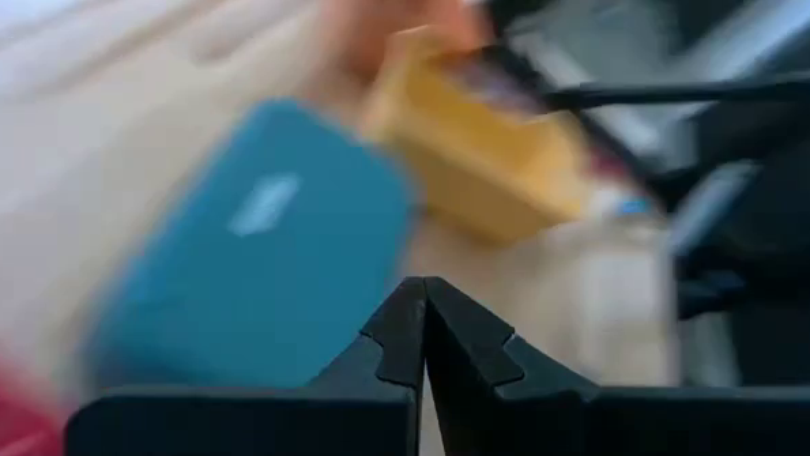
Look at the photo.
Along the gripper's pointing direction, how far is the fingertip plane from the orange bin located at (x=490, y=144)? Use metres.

0.374 m

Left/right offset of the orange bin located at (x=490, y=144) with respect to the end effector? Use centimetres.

Right by 9.9 cm

